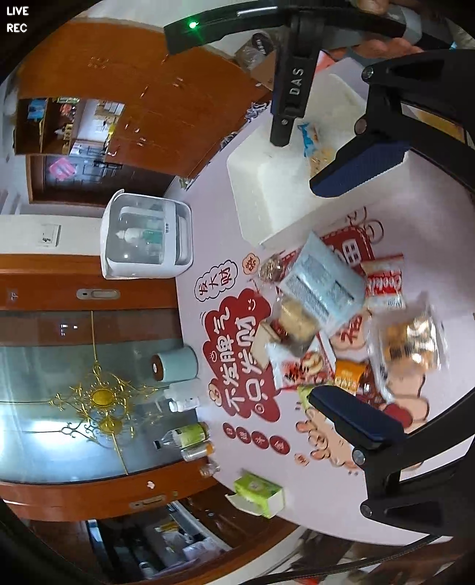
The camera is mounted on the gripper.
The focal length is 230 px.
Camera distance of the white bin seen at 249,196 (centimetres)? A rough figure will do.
Maybe 45 cm.
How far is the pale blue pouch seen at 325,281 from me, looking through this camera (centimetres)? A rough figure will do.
The camera is 35 cm from the pale blue pouch seen at 325,281.
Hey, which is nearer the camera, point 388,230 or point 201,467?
Looks like point 388,230.
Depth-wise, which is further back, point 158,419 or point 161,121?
Point 161,121, it's more distant.
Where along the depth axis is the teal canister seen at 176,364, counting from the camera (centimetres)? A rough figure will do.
Estimated at 65 cm.
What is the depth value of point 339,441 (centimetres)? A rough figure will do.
That's 33 cm.
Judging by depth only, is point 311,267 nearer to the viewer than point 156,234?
yes
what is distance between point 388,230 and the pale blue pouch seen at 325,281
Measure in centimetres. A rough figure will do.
approx 13 cm
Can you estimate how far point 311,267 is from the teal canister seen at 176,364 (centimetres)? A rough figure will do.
52 cm or so.
